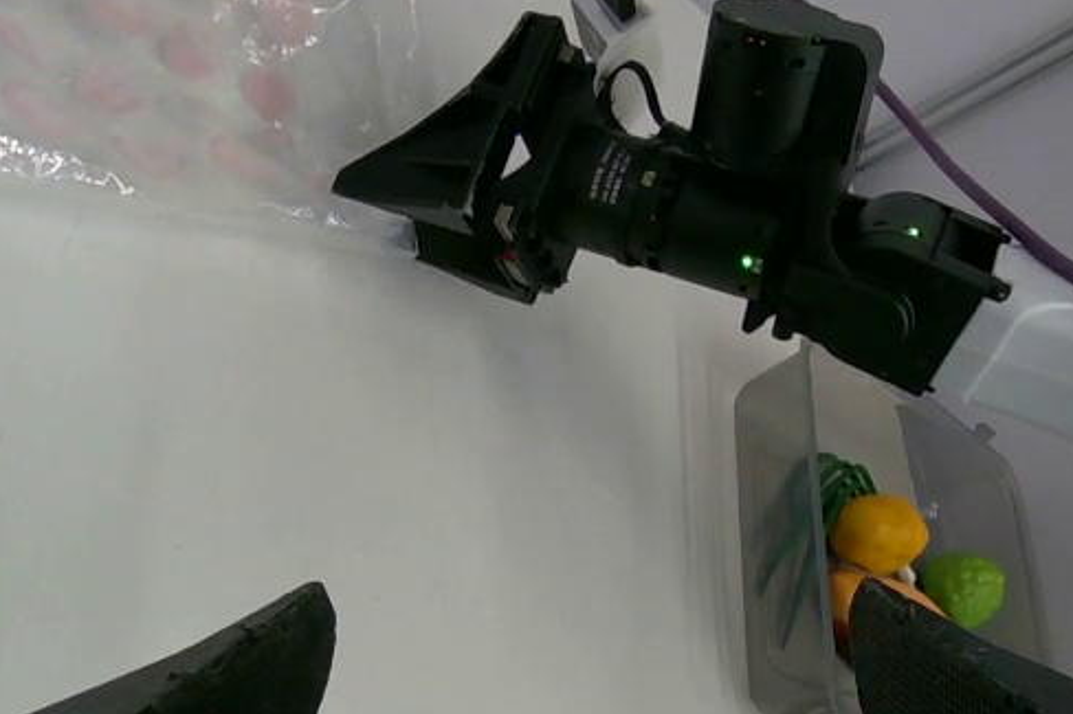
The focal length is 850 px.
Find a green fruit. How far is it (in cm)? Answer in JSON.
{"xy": [966, 585], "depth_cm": 80.8}
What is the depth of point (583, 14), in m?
0.397
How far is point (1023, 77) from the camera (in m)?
0.957
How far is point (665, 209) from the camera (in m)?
0.371
